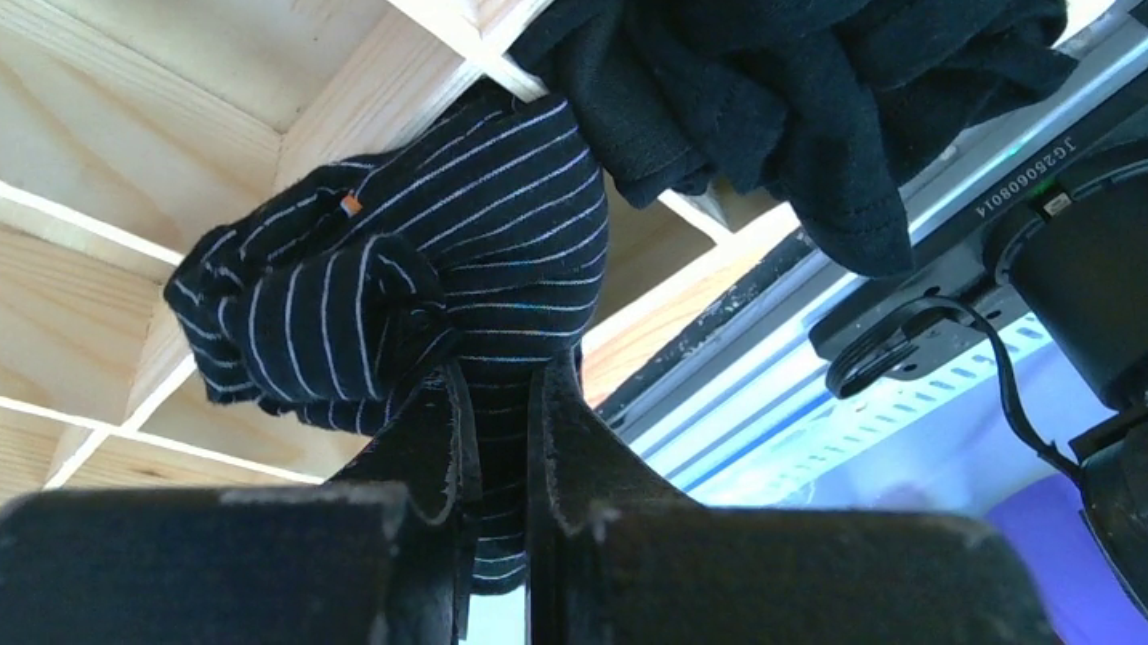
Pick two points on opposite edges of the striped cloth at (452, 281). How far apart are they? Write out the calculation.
Real size: about 7.0 cm
Edge pixels: (345, 431), (572, 116)
Size in pixels = sqrt((572 - 345)^2 + (431 - 116)^2) = 388 px
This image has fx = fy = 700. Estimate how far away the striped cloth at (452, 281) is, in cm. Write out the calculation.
Distance = focal length * real size / size in pixels = 700 * 7.0 / 388 = 12.6 cm
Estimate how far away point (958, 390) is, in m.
0.335
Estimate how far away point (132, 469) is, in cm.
25.9
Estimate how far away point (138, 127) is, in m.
0.154
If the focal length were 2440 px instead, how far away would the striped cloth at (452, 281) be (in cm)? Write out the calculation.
Distance = focal length * real size / size in pixels = 2440 * 7.0 / 388 = 44.0 cm
